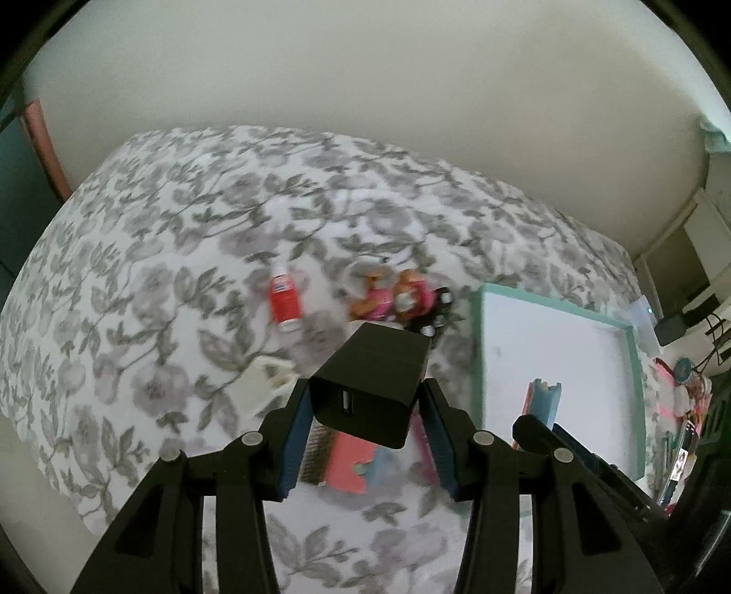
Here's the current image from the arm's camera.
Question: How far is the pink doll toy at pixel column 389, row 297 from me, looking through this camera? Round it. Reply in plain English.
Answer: Around 24 centimetres.

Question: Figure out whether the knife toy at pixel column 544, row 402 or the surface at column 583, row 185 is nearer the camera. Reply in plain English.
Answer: That would be the knife toy at pixel column 544, row 402.

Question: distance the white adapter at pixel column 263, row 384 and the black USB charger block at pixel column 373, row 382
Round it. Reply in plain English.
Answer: 16 centimetres or so.

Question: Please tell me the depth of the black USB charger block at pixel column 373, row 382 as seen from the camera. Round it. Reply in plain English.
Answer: It's roughly 11 centimetres from the lens.

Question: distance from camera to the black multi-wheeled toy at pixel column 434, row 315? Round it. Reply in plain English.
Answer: It's roughly 24 centimetres from the lens.

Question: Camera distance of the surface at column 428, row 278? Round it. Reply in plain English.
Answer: 30 centimetres.

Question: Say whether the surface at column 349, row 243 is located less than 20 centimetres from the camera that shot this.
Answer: no

